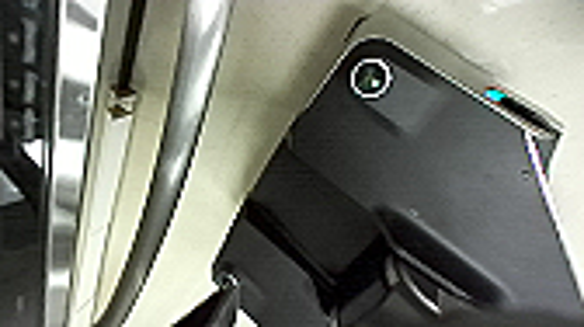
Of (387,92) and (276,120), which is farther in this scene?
(276,120)

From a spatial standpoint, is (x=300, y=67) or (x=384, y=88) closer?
(x=384, y=88)

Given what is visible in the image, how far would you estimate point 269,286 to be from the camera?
0.672 metres

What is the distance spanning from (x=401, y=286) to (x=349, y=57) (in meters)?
0.329

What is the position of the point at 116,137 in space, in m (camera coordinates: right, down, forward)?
(-0.508, -0.075, 0.913)

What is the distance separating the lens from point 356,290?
51.4 cm

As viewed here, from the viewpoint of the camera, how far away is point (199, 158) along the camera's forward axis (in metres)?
0.959

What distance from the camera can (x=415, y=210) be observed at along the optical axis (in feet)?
1.539

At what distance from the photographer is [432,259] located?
461 millimetres

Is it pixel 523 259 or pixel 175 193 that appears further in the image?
pixel 523 259

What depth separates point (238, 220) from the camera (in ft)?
2.158

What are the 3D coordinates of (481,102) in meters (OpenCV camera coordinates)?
(0.238, -0.076, 0.393)

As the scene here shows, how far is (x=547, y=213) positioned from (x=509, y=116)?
0.137m

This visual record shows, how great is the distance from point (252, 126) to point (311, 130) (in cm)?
38.5

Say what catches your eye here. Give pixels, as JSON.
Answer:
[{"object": "curved metal bar", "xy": [179, 130]}]

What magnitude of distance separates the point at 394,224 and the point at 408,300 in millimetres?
109

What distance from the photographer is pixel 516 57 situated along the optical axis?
59.6cm

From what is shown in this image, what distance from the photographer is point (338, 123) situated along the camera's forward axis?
0.476 m
